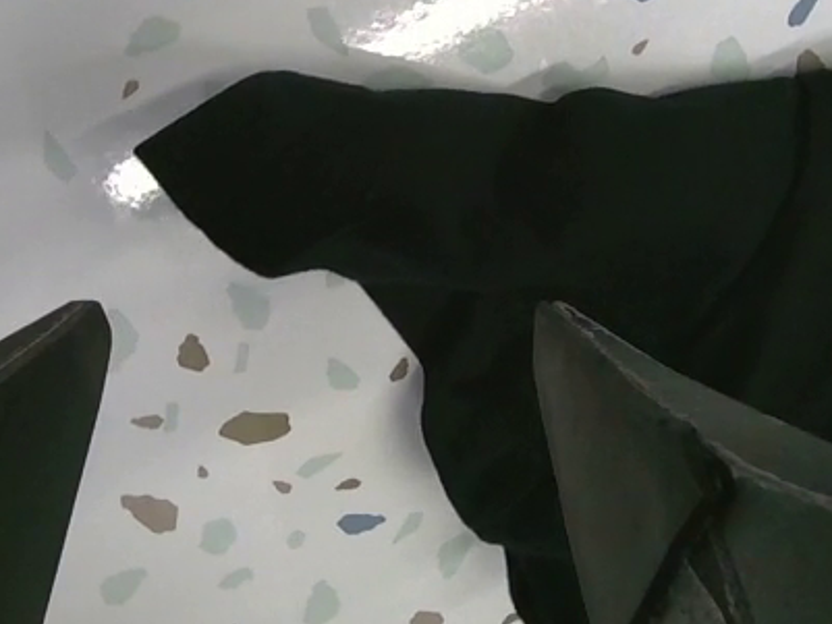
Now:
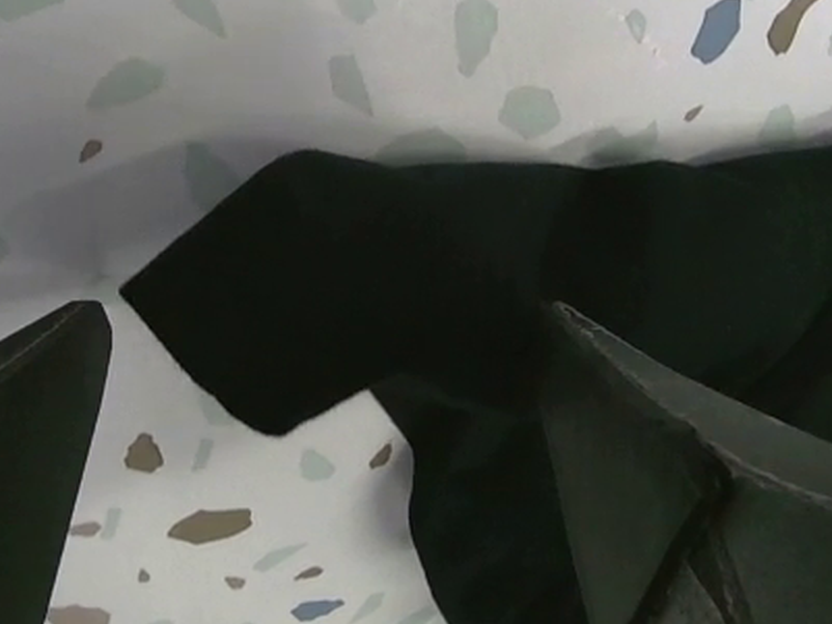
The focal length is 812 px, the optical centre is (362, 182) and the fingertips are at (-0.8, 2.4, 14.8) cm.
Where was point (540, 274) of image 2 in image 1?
[495, 189]
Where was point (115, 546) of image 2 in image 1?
[176, 440]
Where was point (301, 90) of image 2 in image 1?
[288, 36]
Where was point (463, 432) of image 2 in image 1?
[459, 339]
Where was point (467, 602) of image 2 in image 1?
[478, 499]
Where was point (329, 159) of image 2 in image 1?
[300, 78]
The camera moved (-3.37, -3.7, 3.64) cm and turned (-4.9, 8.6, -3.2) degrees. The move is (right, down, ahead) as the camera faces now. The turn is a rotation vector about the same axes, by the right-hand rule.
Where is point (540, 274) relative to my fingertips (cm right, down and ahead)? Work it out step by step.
Match in image 1: (495, 189)
Lens distortion: small
Without the rotation = (495, 189) rotated by (4.9, -8.6, 3.2) degrees = (373, 124)
Shift in x = 373 - 540 = -167 px
Pixels from centre = 373 - 362 = 11 px
Depth = (focal length · move right - pixels from centre · move ahead) / shift = (812 · (-3.37) - 11 · 3.64) / (-167) = (-2736.44 - 40.04) / (-167) = -2776.48 / (-167) = 16.6 cm
Right of the camera = (x - centre x) · depth / focal length = (540 - 362) · 16.6 / 812 = 3.6 cm
Down from the camera = (y - centre y) · depth / focal length = (274 - 182) · 16.6 / 812 = 1.9 cm
Offset = (right, down, depth) - fingertips = (3.6, 1.9, 16.6) - (-0.8, 2.4, 14.8) = (4.4, -0.5, 1.8) cm
Between the fingers? no
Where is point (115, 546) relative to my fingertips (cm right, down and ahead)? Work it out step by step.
Match in image 1: (176, 440)
Lens distortion: small
Without the rotation = (176, 440) rotated by (4.9, -8.6, 3.2) degrees = (35, 361)
Shift in y = 361 - 546 = -185 px
Pixels from centre = 361 - 182 = 179 px
Depth = (focal length · move down - pixels from centre · move ahead) / shift = (812 · (-3.7) - 179 · 3.64) / (-185) = (-3004.4 - 651.56) / (-185) = -3655.96 / (-185) = 19.8 cm
Right of the camera = (x - centre x) · depth / focal length = (115 - 362) · 19.8 / 812 = -6.0 cm
Down from the camera = (y - centre y) · depth / focal length = (546 - 182) · 19.8 / 812 = 8.9 cm
Offset = (right, down, depth) - fingertips = (-6.0, 8.9, 19.8) - (-0.8, 2.4, 14.8) = (-5.2, 6.5, 5.0) cm
Between the fingers? no
